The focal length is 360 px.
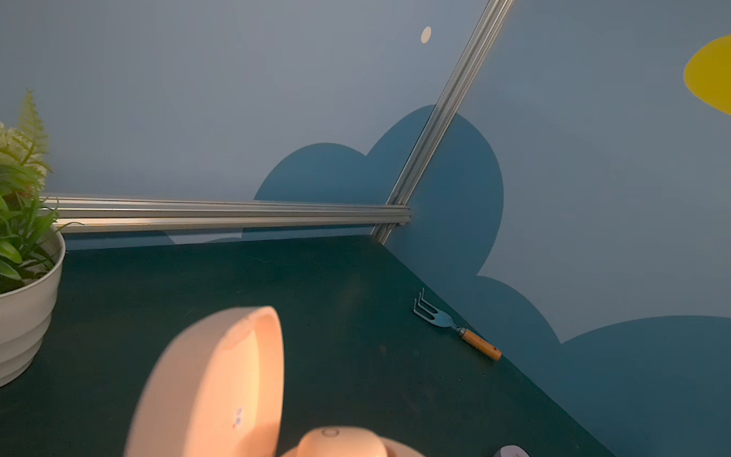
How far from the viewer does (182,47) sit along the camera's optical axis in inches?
17.05

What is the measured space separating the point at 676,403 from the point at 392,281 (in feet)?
1.770

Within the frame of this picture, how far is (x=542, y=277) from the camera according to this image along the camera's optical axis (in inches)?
29.73

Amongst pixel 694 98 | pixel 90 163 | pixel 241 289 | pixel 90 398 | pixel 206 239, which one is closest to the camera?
pixel 90 398

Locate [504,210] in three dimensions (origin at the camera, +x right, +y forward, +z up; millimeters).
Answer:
(289, 796, 28)

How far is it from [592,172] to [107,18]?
74.8cm

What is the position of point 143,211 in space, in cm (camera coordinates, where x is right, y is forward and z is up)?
(-27.4, 43.5, 1.8)

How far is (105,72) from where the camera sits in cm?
39.1

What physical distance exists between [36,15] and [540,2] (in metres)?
0.761

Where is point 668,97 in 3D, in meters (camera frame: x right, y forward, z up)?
(0.479, 0.648, 0.188)

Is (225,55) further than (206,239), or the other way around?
(206,239)

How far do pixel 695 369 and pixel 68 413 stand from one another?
88.8 centimetres

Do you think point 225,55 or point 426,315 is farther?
point 426,315

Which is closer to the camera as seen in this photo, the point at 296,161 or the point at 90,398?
the point at 90,398

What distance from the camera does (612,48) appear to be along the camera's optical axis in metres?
0.690

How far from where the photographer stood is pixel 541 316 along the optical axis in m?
0.757

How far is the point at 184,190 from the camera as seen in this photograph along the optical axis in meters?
0.517

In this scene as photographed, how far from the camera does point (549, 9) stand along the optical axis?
74.3 centimetres

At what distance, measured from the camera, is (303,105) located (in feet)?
1.940

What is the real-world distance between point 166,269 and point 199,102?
0.211 m

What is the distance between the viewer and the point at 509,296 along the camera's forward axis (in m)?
0.793

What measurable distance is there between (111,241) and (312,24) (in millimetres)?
385

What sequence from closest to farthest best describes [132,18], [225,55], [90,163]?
1. [132,18]
2. [90,163]
3. [225,55]
